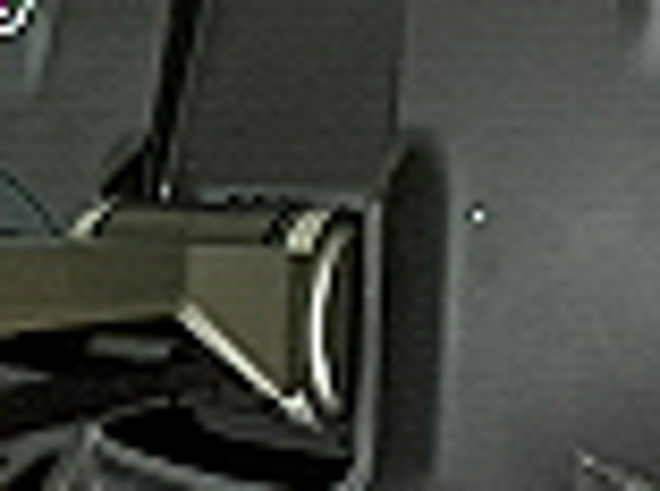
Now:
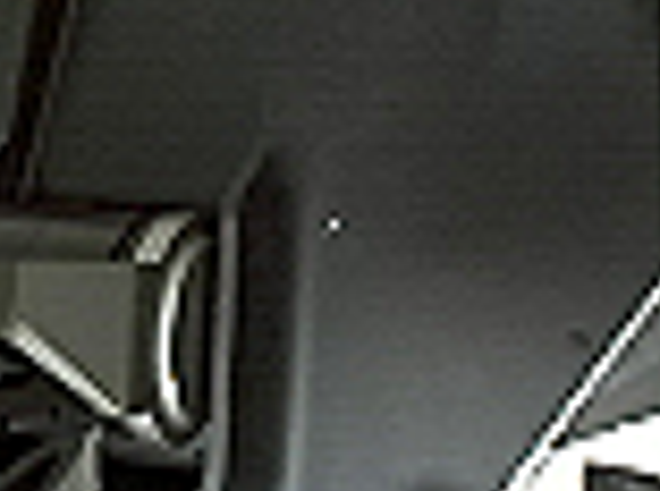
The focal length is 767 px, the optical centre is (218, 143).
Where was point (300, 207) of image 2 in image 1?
[443, 199]
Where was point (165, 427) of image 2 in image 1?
[317, 408]
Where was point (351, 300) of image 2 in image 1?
[500, 291]
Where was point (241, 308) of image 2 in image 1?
[388, 298]
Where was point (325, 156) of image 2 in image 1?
[469, 148]
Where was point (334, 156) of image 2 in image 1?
[478, 148]
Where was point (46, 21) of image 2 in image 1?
[183, 25]
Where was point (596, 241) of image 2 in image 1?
out of view
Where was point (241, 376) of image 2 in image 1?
[390, 364]
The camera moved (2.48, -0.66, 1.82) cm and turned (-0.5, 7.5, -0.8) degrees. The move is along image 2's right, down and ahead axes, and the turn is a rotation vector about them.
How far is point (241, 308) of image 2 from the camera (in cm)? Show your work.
In image 1: (388, 298)
Lens distortion: small
Without the rotation = (388, 298) rotated by (0.5, -7.5, 0.8) degrees = (283, 290)
Disparity in x = 283 - 241 = 42 px
Pixels from centre = 283 - 218 = 65 px
Depth = (focal length * move right - pixels from centre * move ahead) / disparity = (767 * 2.48 - 65 * 1.82) / 42 = (1902.16 - 118.3) / 42 = 1783.86 / 42 = 42.5 cm
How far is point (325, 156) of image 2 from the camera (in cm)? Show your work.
In image 1: (469, 148)
Lens distortion: small
Without the rotation = (469, 148) rotated by (0.5, -7.5, 0.8) degrees = (362, 144)
Disparity in x = 362 - 325 = 37 px
Pixels from centre = 362 - 218 = 144 px
Depth = (focal length * move right - pixels from centre * move ahead) / disparity = (767 * 2.48 - 144 * 1.82) / 37 = (1902.16 - 262.08) / 37 = 1640.08 / 37 = 44.3 cm
